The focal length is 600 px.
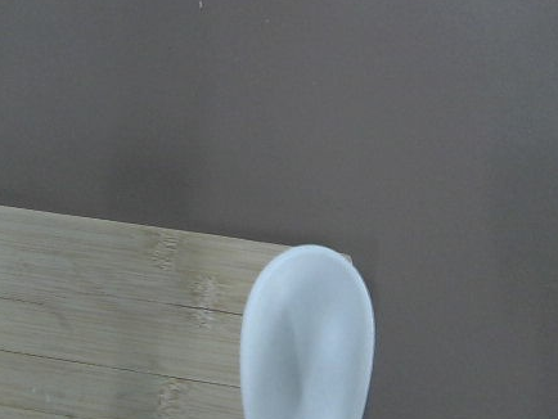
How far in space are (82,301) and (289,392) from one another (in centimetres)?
13.6

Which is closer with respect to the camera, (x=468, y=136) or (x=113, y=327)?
(x=113, y=327)

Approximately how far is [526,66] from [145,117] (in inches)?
7.54

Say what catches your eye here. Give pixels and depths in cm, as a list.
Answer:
- spoon [306,391]: 16.3 cm

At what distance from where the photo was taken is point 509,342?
0.902 ft

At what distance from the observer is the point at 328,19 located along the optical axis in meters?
0.308

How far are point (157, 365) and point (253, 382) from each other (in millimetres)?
103

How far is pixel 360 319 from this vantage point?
0.669ft

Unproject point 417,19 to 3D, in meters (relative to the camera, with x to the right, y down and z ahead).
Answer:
(0.070, -0.097, 0.308)

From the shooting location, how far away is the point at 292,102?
29.8 centimetres

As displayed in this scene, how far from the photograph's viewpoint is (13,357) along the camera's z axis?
258mm

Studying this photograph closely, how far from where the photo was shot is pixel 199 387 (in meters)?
0.257

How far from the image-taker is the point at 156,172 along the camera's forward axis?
29.0 cm

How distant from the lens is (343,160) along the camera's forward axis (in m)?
0.292

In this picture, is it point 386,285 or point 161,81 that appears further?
point 161,81

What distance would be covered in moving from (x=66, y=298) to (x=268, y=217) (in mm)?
99

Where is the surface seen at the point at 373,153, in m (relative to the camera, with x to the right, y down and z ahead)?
(0.046, -0.027, 0.293)

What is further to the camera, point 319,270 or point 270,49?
point 270,49
